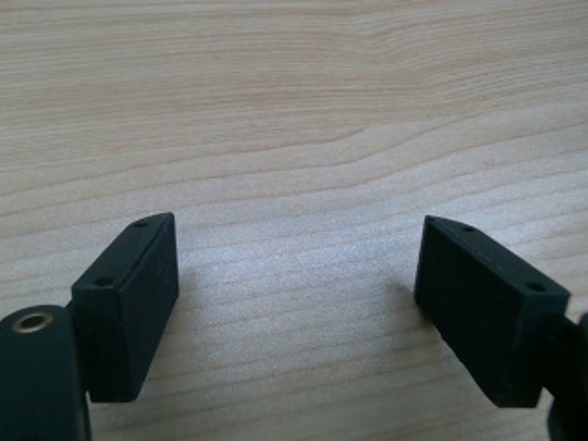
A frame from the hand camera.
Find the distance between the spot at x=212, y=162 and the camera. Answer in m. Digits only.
0.130

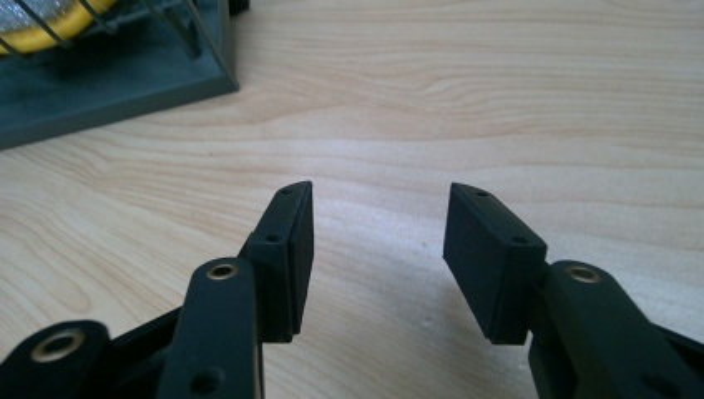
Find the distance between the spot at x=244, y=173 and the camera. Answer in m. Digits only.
0.174

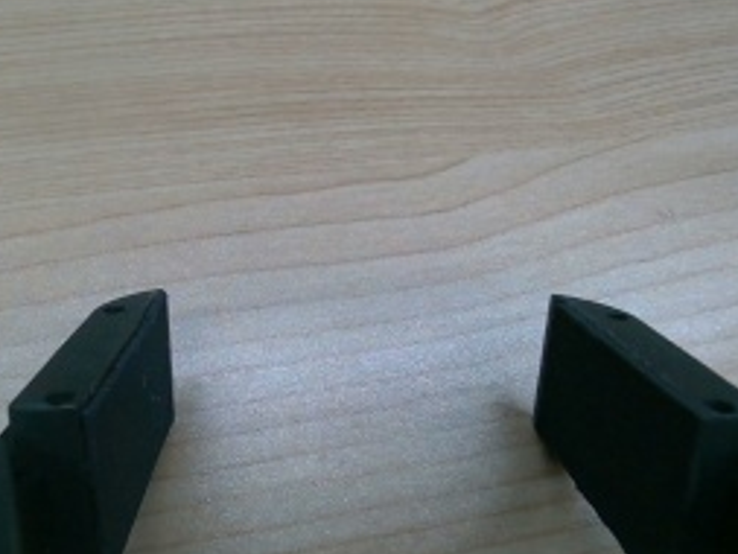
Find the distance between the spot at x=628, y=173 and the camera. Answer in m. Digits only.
0.147

